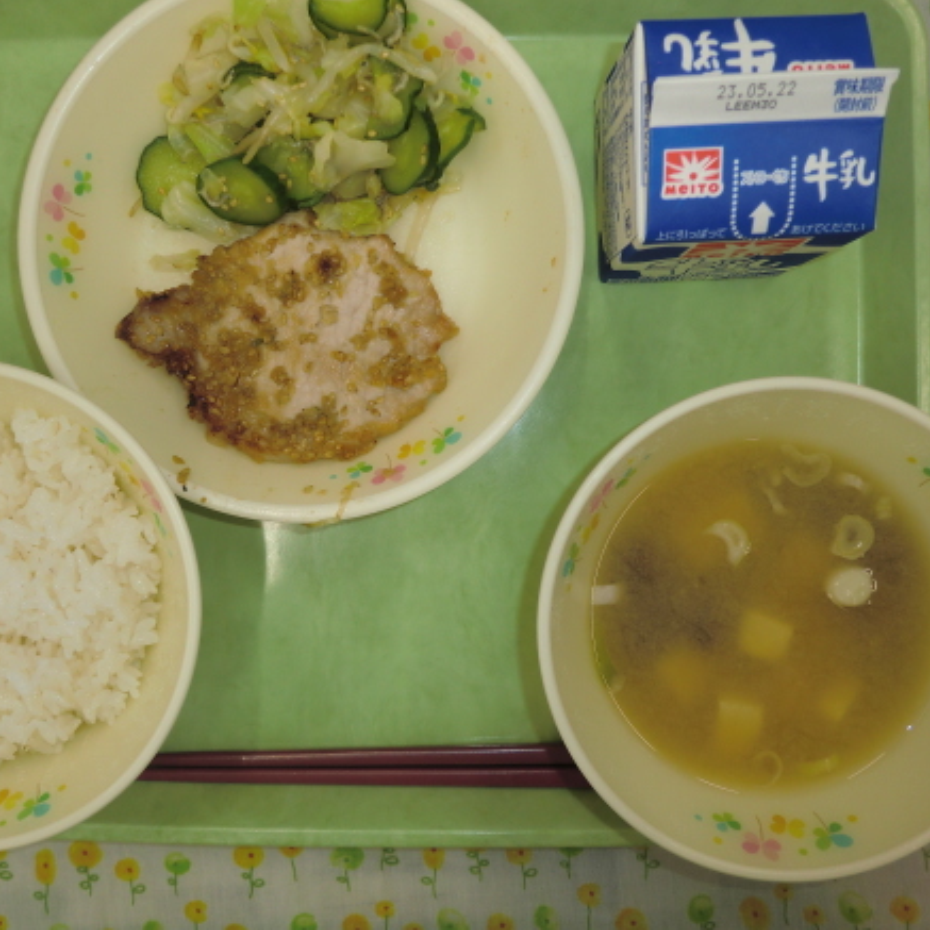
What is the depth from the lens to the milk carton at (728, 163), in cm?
28.2
